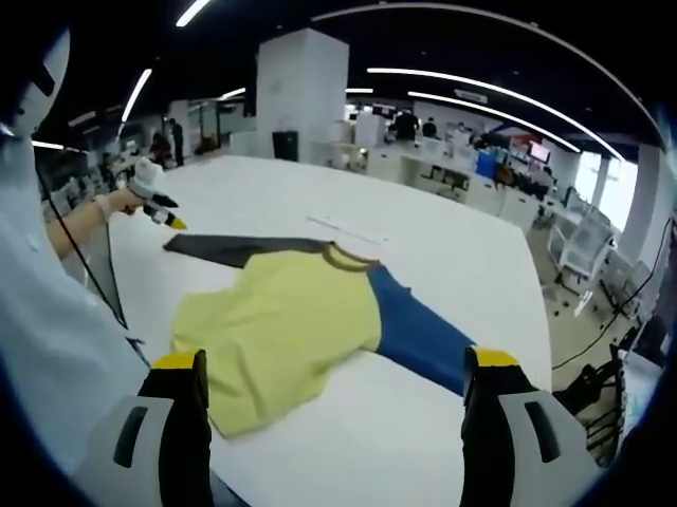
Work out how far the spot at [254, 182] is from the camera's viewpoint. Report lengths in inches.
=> 39.3 inches
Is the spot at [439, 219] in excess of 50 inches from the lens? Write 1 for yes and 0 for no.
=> 0
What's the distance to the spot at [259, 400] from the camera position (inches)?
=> 8.8 inches
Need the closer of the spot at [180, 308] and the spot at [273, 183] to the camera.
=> the spot at [180, 308]
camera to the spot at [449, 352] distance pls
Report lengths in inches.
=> 11.8 inches
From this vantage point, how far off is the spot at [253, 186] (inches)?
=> 37.1 inches
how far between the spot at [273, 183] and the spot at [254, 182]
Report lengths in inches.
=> 4.2 inches
